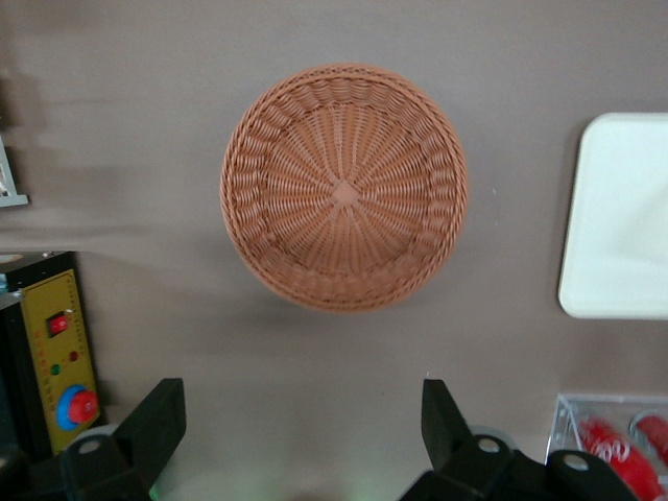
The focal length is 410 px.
1. Any basket in view? (Y/N)
Y
2. Guess how far the black box is from the lens. Measure in mm. No need to be exact. Not visible? Then just say 'None'.
I'd say 503 millimetres.
